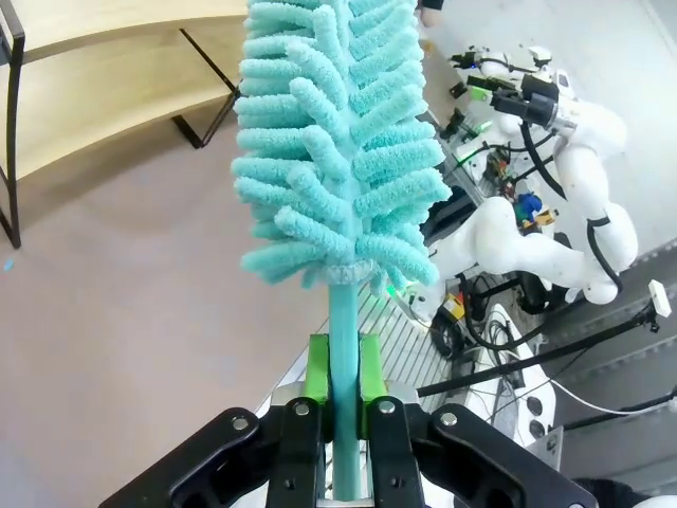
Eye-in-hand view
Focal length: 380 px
State how much farther from the camera point (252,379) is than point (127,393).
Options: 0.155 metres | 0.288 metres
0.155 metres
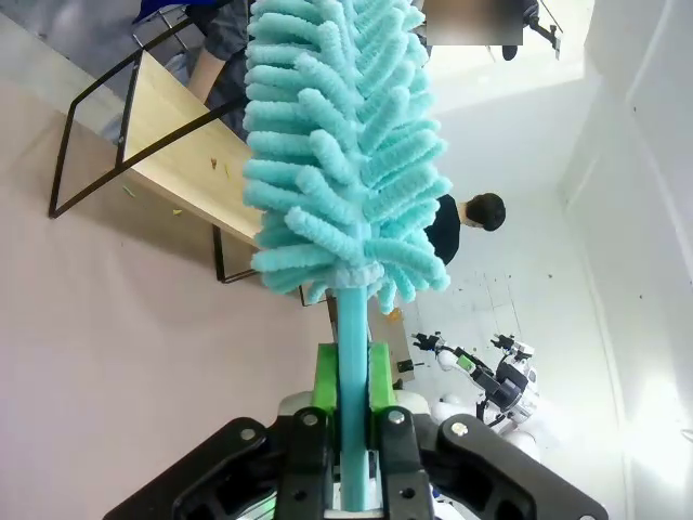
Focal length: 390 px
State how much farther from the camera point (507,234) is than point (181,365).
Options: 1.589 metres | 3.036 metres
3.036 metres
